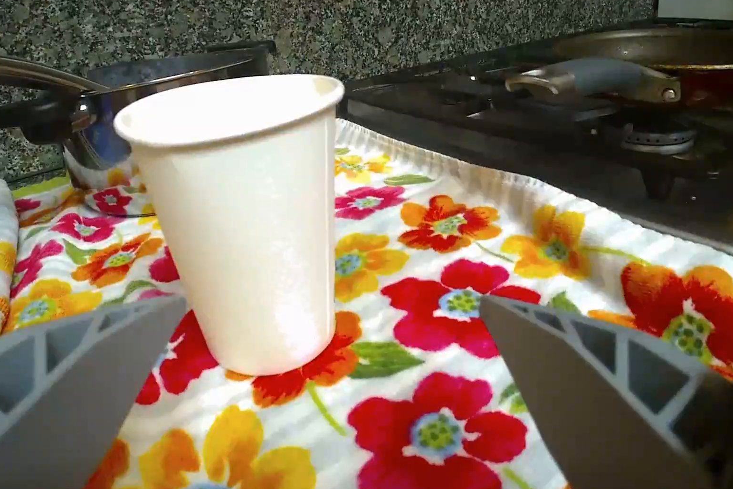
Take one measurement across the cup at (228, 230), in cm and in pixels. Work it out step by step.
True size: about 12.4 cm
Edges: (228, 79), (228, 371)
Apparent size = 371 - 79 = 292 px
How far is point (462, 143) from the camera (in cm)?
38.4
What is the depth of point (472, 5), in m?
0.783
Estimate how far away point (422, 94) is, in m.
0.538
